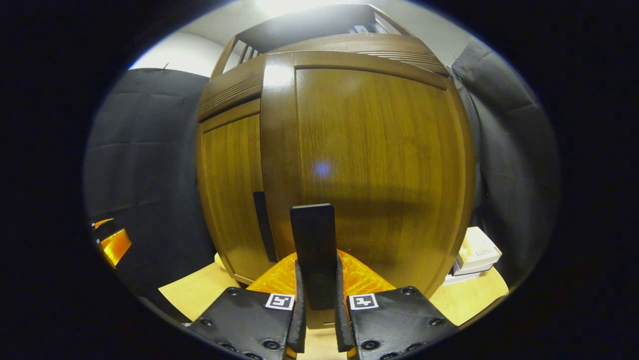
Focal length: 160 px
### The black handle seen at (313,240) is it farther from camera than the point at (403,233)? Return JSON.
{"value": false}

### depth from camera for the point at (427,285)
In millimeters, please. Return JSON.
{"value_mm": 166}

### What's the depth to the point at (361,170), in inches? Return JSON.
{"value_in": 5.9}

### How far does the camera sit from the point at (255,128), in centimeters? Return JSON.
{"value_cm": 19.7}

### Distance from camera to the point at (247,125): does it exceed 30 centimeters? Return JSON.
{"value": false}

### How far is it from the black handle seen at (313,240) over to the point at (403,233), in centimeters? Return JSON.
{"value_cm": 11.1}

